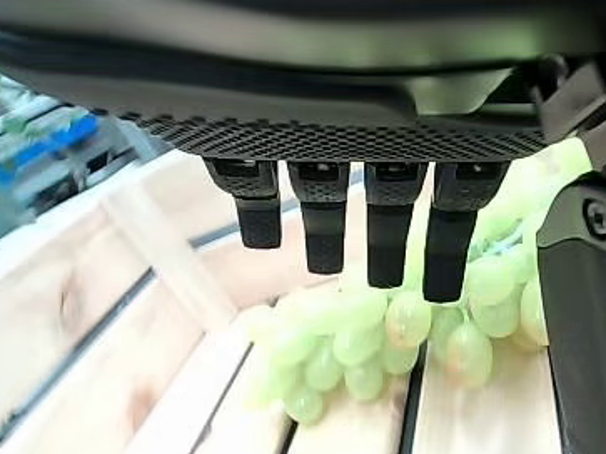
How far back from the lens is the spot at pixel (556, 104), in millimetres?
66
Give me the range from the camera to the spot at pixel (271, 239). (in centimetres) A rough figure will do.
16
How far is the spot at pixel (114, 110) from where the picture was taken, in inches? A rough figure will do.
3
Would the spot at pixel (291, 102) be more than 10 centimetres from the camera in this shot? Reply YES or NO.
NO
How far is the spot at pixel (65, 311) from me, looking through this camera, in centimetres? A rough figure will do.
33
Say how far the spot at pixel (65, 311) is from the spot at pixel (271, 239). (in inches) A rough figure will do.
9
